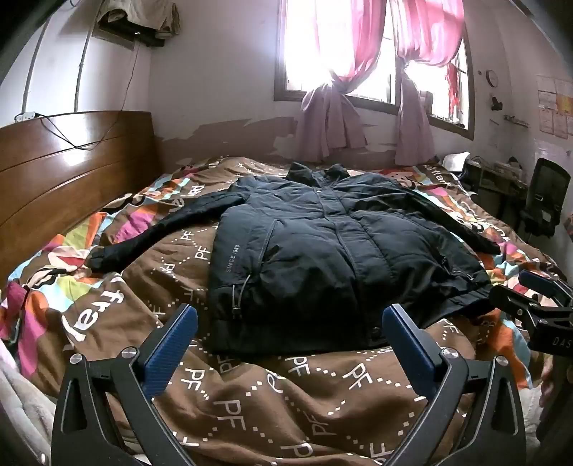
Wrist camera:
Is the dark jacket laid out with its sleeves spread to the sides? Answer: Yes, its sleeves are spread out to both sides.
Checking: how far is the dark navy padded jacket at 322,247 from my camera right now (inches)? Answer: 12.2
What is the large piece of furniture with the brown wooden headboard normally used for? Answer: It is normally used for sleeping or resting on.
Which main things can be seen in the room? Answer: A bed with a patterned cover, a dark jacket, a window with pink curtains, a desk and a black chair are in view.
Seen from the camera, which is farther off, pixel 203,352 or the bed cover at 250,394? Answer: pixel 203,352
